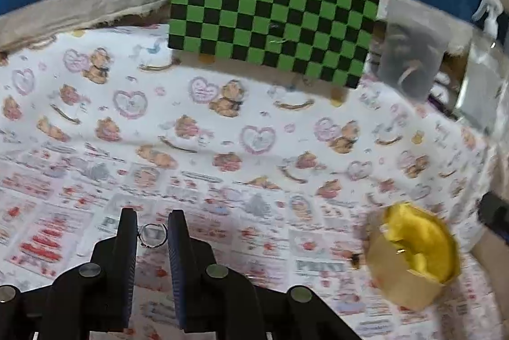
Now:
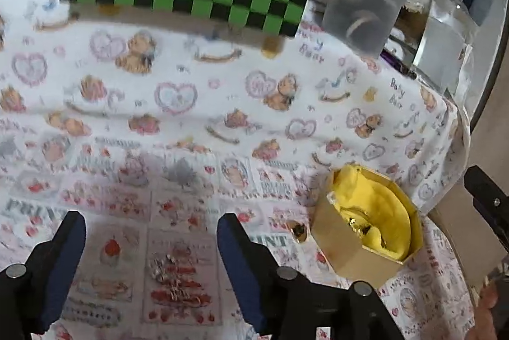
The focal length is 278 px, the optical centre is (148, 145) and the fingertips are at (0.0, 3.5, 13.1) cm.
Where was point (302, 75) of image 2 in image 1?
[362, 121]
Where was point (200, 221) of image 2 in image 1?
[273, 247]
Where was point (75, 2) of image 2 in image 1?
[180, 50]
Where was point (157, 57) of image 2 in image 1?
[244, 103]
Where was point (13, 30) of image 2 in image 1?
[118, 67]
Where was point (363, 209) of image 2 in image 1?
[409, 241]
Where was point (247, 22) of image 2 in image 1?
[320, 76]
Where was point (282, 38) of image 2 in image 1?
[346, 89]
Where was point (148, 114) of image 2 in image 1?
[232, 152]
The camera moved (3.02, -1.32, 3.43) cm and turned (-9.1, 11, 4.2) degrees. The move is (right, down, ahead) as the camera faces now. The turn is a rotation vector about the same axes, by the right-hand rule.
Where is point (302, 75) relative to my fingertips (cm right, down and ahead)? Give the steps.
In image 1: (362, 121)
Lens distortion: too large to triangulate
Depth by eye ≈ 21.3 cm
Right of the camera ≈ 13.6 cm
Down from the camera ≈ -6.2 cm
From the fingertips = (right, down, depth) − fingertips = (13.6, -6.2, 21.3) − (0.0, 3.5, 13.1) = (13.6, -9.7, 8.2) cm
Between the fingers? no
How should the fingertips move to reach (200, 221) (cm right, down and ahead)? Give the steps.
In image 1: (273, 247)
Lens distortion: too large to triangulate
Depth by eye ≈ 21.2 cm
Right of the camera ≈ 4.1 cm
Down from the camera ≈ 6.1 cm
From the fingertips = (right, down, depth) − fingertips = (4.1, 6.1, 21.2) − (0.0, 3.5, 13.1) = (4.1, 2.6, 8.1) cm
Between the fingers? no
